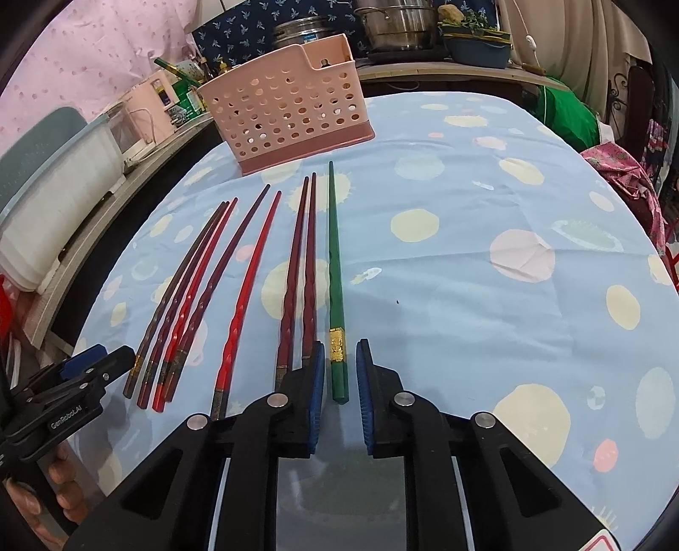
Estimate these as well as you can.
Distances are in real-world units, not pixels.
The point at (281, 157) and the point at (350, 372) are 28cm apart.
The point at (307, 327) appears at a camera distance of 15cm.
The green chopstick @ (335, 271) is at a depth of 17cm.
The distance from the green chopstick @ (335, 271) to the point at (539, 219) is 16cm.
